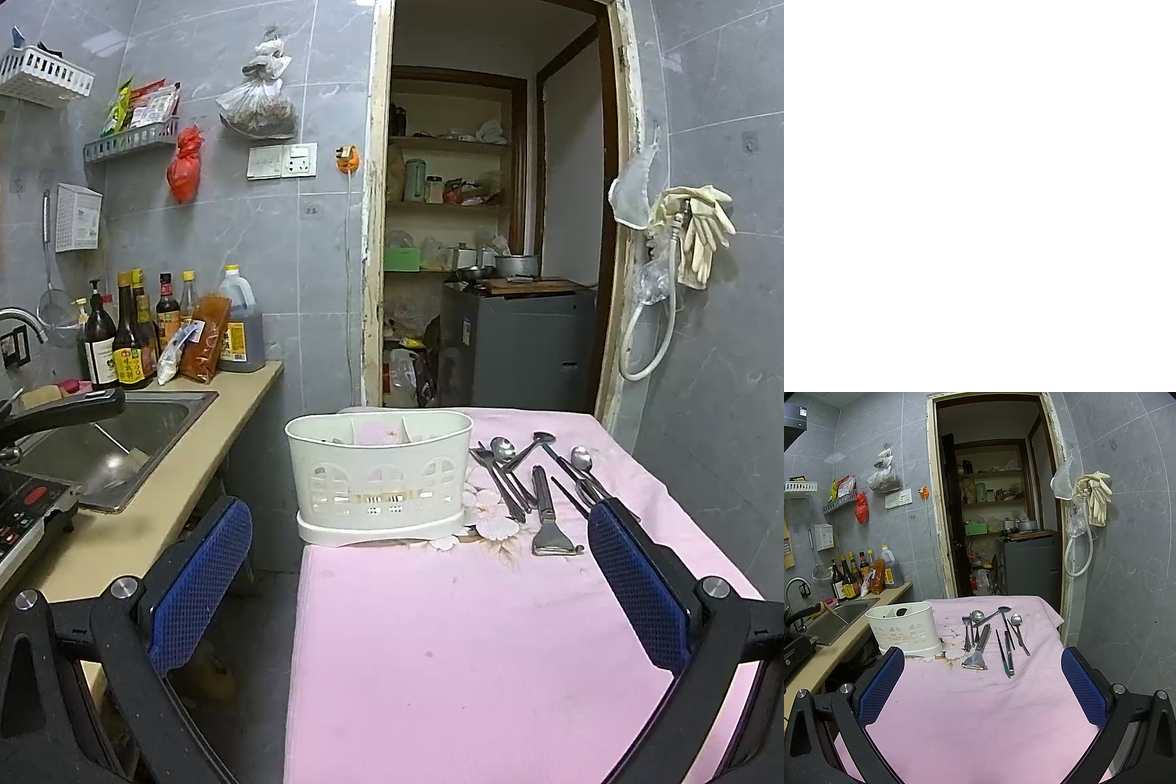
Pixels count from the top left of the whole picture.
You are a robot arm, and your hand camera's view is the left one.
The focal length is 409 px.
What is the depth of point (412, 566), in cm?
37.9
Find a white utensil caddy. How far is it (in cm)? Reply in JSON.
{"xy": [379, 477], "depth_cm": 37.5}
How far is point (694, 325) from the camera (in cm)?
88.5
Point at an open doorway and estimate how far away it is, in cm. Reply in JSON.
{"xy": [493, 221], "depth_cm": 220.2}
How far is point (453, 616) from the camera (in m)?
0.318
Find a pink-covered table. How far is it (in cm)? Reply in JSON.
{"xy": [460, 638], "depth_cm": 29.4}
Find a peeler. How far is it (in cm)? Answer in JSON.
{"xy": [548, 513], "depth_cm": 45.4}
